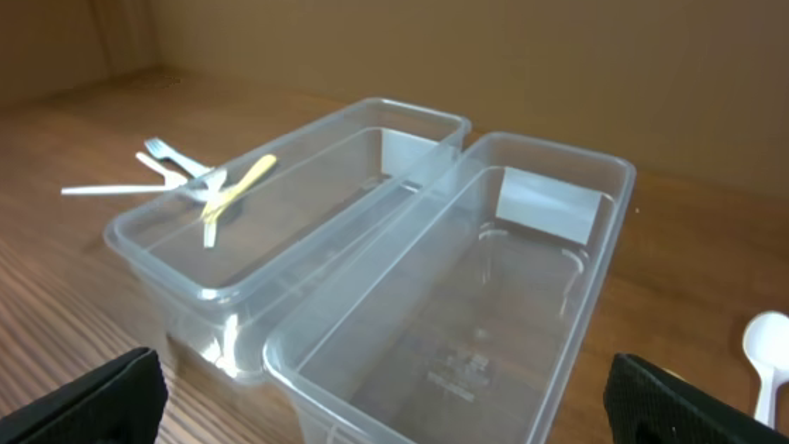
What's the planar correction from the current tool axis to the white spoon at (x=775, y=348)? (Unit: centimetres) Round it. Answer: 27 centimetres right / 15 centimetres down
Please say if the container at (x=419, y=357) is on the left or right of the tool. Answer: Right
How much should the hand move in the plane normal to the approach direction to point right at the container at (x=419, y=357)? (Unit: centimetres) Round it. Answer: 2 centimetres right / 17 centimetres down
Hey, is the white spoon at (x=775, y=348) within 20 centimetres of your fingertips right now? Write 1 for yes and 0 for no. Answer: 0
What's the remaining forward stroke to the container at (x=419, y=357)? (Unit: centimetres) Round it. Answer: 19 centimetres
